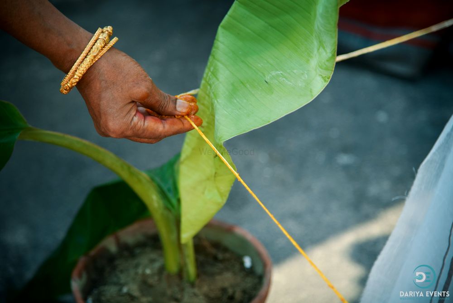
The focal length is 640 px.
Q: In this photo, does the ornate gold bracelet at column 89, row 57 lie less than 40 in from the point the shot was taken from? True or false?
A: true
Q: In this photo, does pixel column 65, row 141 lie less than 47 in from the point the shot was taken from? True or false?
A: true
Q: In this photo, does pixel column 242, row 101 lie less than 44 in from the point the shot was taken from? True or false?
A: true
Q: In this photo, does pixel column 121, row 127 lie less than 34 in from the point the shot was taken from? True or false?
A: true
Q: In this photo, does pixel column 220, row 73 lie less than 50 in from the point the shot was taken from? True or false?
A: true
Q: Give me the direct distance from the ornate gold bracelet at column 89, row 57 to pixel column 65, row 141. Measure in inches.
A: Somewhere around 3.7 in.
Q: Say how far pixel column 121, row 127 is from pixel column 220, row 73. Measure in inches.
A: Estimated: 3.8 in.
